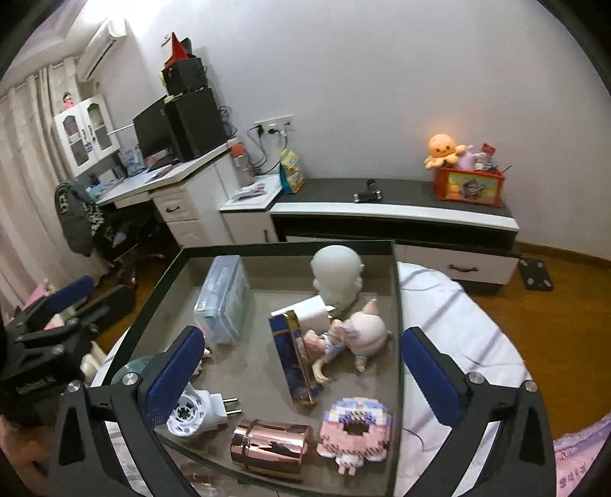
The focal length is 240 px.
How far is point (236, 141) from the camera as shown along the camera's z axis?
1196mm

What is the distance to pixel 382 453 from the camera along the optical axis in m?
0.115

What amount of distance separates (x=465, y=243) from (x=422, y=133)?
0.551 metres

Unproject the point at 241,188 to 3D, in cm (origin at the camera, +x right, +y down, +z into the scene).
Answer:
(-34.5, -42.5, 128.7)

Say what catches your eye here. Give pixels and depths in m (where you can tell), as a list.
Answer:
- tray (395,306)
- small can (270,447): 0.118 m
- white round-headed figurine (336,274): 0.213 m
- clear plastic case (225,299)

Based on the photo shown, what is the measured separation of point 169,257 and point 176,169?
0.973 m

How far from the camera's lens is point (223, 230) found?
4.009 ft

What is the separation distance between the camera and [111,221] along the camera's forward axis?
131.5cm

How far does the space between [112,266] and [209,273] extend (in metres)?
2.483

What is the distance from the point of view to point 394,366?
179mm

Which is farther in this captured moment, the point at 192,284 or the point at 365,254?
the point at 192,284

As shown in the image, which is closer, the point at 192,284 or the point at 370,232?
the point at 192,284

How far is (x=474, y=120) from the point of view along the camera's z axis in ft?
2.372

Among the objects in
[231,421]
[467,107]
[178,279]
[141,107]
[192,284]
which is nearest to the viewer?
[231,421]

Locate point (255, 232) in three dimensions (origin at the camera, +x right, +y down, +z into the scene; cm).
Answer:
(-23.3, -15.5, 119.5)

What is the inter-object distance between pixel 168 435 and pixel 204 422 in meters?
0.072

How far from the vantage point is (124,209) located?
1415 millimetres

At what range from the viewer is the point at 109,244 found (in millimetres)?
1322
